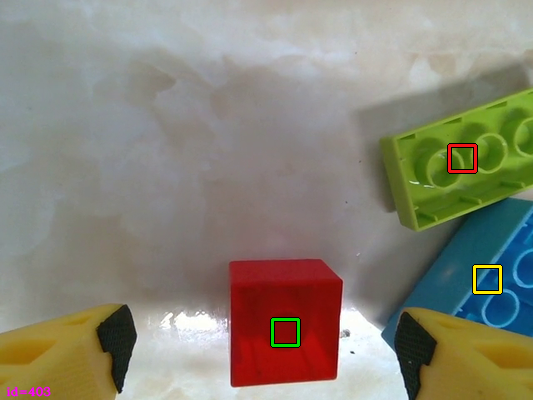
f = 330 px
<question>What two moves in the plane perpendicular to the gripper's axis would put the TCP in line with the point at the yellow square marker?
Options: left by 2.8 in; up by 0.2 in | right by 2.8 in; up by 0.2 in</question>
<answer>right by 2.8 in; up by 0.2 in</answer>
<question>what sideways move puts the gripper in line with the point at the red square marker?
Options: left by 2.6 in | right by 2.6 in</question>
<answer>right by 2.6 in</answer>
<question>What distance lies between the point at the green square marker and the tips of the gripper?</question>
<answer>0.3 in</answer>
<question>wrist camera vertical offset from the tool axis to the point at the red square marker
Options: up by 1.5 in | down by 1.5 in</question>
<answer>up by 1.5 in</answer>
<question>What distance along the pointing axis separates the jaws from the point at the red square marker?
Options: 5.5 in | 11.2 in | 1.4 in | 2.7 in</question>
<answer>1.4 in</answer>
